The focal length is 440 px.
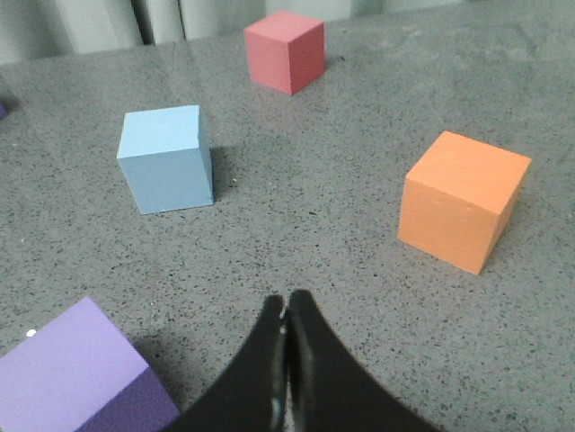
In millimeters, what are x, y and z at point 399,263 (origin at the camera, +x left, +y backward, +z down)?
(-81, -312, 40)

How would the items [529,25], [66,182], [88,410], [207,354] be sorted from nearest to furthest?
[88,410] → [207,354] → [66,182] → [529,25]

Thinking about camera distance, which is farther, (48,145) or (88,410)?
(48,145)

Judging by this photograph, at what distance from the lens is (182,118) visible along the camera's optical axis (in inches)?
14.02

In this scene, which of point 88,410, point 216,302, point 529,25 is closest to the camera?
point 88,410

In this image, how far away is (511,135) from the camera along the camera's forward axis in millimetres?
403

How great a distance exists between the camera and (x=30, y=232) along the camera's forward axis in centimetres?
36.1

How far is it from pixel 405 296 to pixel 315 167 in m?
0.146

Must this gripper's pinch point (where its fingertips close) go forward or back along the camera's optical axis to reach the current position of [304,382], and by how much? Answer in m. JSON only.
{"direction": "back", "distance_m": 0.041}

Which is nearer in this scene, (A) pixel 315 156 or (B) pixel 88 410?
(B) pixel 88 410

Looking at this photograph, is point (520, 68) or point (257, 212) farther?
point (520, 68)

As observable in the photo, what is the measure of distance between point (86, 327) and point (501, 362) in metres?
0.229

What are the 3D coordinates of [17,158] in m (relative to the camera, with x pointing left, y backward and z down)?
(0.260, -0.434, -0.046)

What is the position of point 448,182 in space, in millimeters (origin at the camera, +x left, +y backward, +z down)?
(-102, -277, -15)

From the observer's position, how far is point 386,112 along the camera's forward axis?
0.444 metres

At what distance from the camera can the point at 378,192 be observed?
1.195ft

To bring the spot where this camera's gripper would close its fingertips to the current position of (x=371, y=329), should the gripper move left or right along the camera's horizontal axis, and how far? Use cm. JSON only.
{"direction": "right", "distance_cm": 5.1}

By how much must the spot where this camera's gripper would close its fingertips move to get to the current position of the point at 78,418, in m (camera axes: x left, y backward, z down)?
(0.092, -0.076, 0.060)

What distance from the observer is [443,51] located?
1.716 feet

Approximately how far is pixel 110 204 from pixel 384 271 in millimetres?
232

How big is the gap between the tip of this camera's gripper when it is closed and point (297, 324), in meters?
0.024

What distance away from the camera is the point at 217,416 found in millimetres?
64

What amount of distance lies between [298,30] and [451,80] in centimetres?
17.2

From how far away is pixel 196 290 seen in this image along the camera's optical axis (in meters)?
0.308

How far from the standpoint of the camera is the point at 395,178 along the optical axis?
1.228ft

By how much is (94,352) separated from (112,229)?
158 mm

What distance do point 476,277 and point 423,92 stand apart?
0.775 ft
